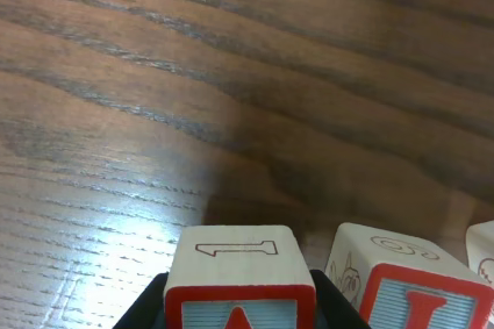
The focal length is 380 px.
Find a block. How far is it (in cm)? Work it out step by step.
Pixel: (240, 292)
Edges: (165, 299), (314, 299)
Apparent size = 314 - 165 = 149 px
Real size ~ 3.0 cm
Depth = focal length * real size / apparent size = 380 * 3.0 / 149 = 7.7 cm
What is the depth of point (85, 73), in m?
0.109
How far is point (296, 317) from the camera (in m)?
0.075
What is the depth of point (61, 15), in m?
0.107
